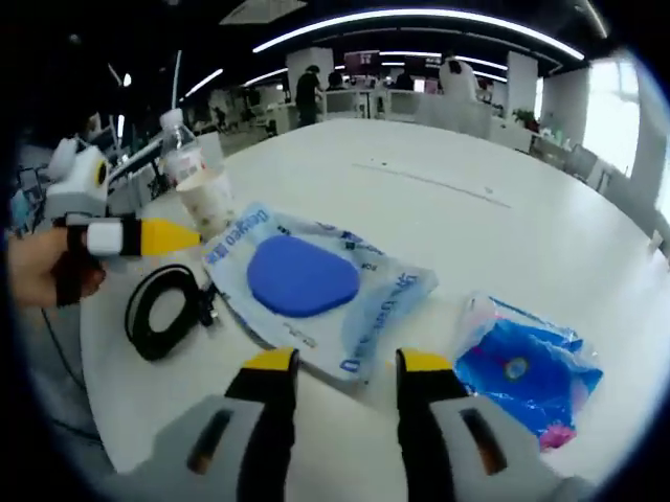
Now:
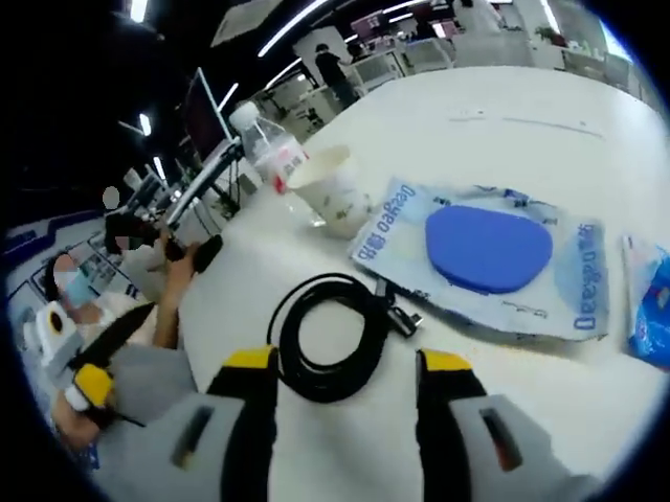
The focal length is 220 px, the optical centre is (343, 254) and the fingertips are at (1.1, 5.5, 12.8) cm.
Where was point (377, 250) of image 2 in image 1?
[219, 257]
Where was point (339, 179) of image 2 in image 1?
[207, 193]
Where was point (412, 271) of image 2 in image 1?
[231, 279]
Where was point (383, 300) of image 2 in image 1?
[203, 294]
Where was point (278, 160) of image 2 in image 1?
[179, 164]
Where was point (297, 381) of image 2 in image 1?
[136, 338]
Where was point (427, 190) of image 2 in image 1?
[277, 219]
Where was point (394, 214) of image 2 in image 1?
[242, 232]
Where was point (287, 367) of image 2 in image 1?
[134, 327]
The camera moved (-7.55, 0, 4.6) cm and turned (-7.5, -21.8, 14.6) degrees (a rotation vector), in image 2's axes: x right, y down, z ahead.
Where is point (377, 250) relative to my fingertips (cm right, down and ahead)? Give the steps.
In image 1: (219, 257)
Lens distortion: too large to triangulate
Depth ~ 19.3 cm
Right of the camera = (x - centre x) * depth / focal length = (377 - 343) * 19.3 / 220 = 3.0 cm
Down from the camera = (y - centre y) * depth / focal length = (250 - 254) * 19.3 / 220 = -0.4 cm
From the fingertips = (right, down, depth) - fingertips = (3.0, -0.4, 19.3) - (1.1, 5.5, 12.8) = (1.9, -5.9, 6.5) cm
Would closing now pinch that exact spot? no
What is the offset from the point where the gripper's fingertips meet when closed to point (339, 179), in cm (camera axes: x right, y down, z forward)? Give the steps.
In image 1: (207, 193)
Lens distortion: too large to triangulate
Depth ~ 18.0 cm
Right of the camera ~ -0.4 cm
Down from the camera ~ -6.4 cm
From the fingertips = (right, down, depth) - fingertips = (-0.4, -6.4, 18.0) - (1.1, 5.5, 12.8) = (-1.5, -11.9, 5.2) cm
Would closing now pinch that exact spot? no
